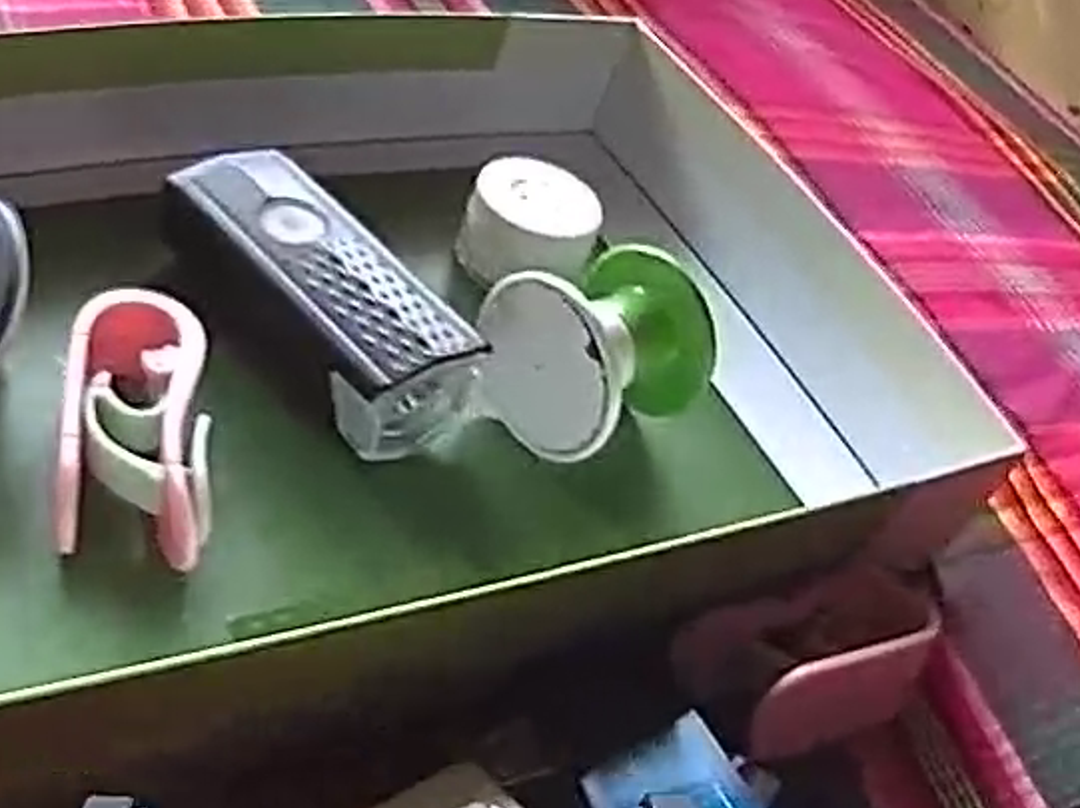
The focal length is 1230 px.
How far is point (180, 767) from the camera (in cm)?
15.6
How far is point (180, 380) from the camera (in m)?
0.189
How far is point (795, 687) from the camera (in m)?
0.173
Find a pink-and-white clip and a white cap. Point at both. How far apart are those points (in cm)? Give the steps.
Pink-and-white clip: pixel (130, 433), depth ≈ 18.6 cm
White cap: pixel (530, 212), depth ≈ 24.0 cm
Difference across the image ≈ 8.3 cm
Depth difference = 24.0 - 18.6 = 5.4 cm
Total distance = √(difference across the image² + depth difference²) = √(8.3² + 5.4²) = 9.9 cm
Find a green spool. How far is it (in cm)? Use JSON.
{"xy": [625, 340], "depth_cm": 20.0}
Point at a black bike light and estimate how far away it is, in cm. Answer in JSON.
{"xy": [330, 298], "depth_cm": 20.3}
